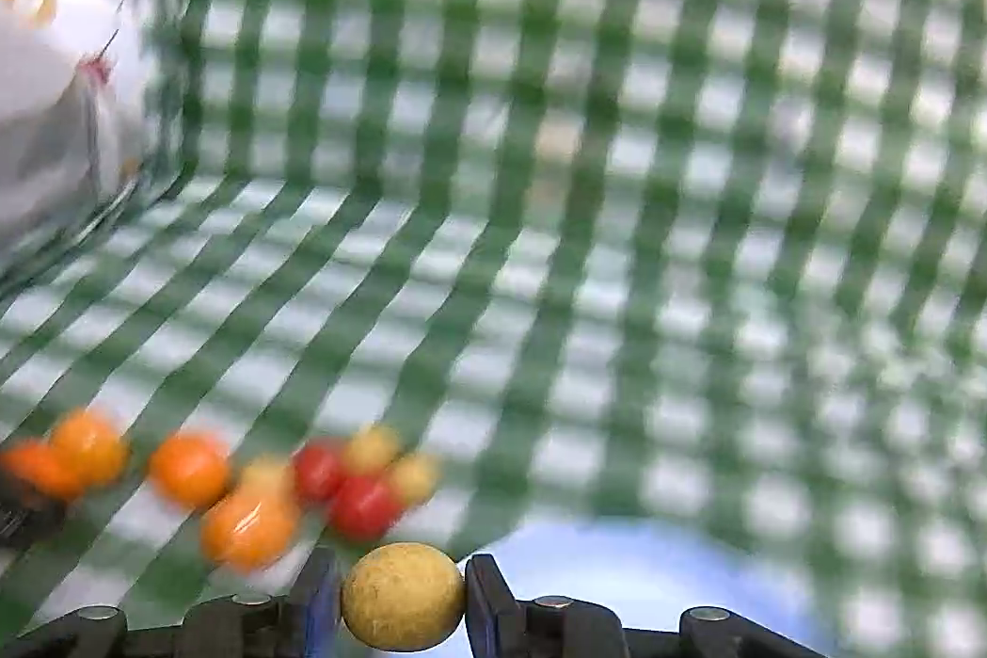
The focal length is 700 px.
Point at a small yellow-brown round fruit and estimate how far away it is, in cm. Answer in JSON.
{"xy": [402, 595], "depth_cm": 13.2}
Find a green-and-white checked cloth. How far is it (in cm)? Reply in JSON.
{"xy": [674, 157], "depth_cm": 53.1}
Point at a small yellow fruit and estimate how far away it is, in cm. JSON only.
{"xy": [412, 476], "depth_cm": 35.2}
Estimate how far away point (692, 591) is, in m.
0.308
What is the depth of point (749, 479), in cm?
38.6
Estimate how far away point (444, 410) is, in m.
0.414
